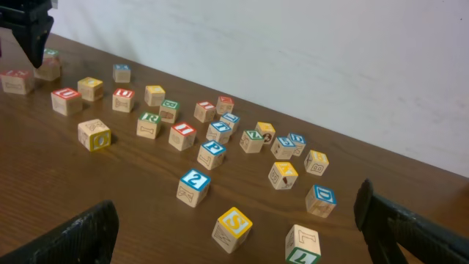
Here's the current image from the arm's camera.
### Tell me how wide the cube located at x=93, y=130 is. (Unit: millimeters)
44 millimetres.

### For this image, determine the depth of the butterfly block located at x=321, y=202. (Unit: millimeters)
332 millimetres.

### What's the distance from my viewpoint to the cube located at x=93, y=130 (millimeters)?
317 millimetres.

